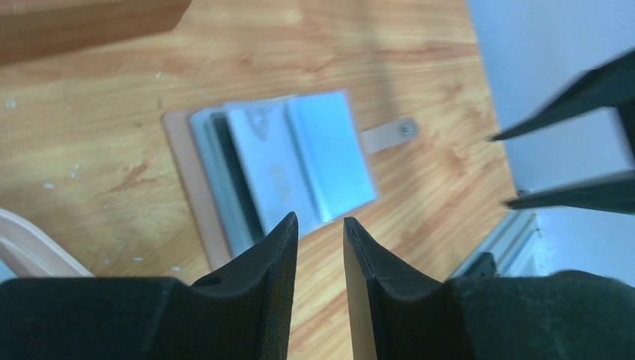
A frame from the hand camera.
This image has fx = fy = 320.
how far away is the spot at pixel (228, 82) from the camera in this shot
22.1 centimetres

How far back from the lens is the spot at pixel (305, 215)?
23.1 centimetres

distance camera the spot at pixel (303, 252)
24.4 centimetres

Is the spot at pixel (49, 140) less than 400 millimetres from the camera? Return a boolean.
True

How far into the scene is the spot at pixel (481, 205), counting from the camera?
43.9 centimetres

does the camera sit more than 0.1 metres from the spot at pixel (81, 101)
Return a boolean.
True

